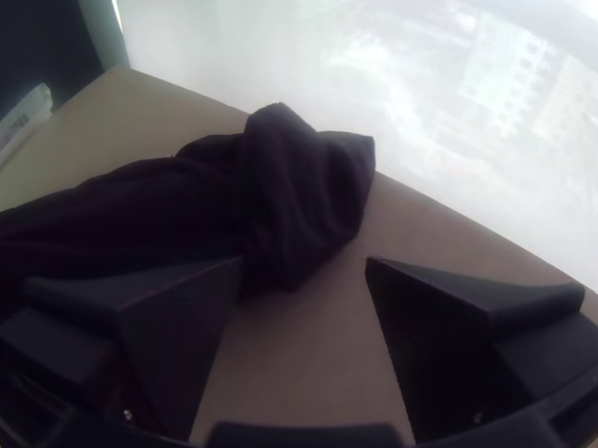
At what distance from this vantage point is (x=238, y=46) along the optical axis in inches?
16.40

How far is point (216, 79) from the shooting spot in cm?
50.9

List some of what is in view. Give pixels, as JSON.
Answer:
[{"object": "t-shirt", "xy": [298, 191]}]

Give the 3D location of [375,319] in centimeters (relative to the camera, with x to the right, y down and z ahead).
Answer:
(5.1, 6.6, 18.1)

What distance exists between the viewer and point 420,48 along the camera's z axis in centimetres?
25.5

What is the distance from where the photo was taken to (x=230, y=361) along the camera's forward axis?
0.553 feet

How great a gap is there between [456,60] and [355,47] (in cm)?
13.0

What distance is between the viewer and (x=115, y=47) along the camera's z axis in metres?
0.737

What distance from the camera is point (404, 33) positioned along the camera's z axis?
0.253 meters

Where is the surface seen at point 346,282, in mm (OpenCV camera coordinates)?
(33, 41, 196)

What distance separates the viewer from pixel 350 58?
12.62 inches

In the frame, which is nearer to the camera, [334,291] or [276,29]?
[334,291]

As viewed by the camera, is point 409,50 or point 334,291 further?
point 409,50

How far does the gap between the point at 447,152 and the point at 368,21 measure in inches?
7.60

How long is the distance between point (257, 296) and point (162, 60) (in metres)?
0.695

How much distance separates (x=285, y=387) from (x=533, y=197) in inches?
13.94

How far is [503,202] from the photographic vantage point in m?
0.309

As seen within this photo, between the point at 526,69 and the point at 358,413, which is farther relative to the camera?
the point at 526,69
